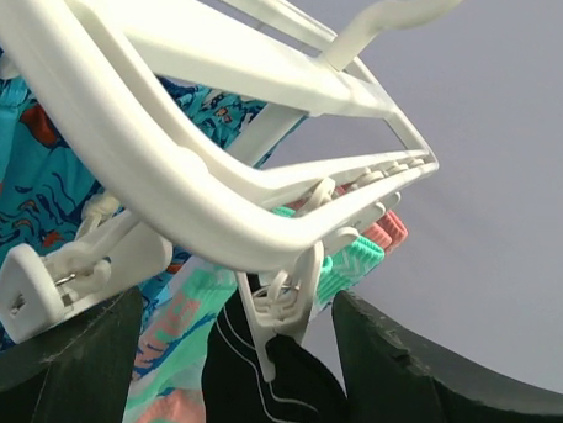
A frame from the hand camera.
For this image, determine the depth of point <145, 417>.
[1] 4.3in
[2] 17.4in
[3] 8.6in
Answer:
2
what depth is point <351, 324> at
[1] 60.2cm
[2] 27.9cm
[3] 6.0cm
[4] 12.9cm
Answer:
4
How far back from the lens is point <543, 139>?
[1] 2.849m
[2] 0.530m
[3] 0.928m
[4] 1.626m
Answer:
2
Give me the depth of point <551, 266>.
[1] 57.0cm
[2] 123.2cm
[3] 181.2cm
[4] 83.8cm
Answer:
1
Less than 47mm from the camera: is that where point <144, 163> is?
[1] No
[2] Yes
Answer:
1
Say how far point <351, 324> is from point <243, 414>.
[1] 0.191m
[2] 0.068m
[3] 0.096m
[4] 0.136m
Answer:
2
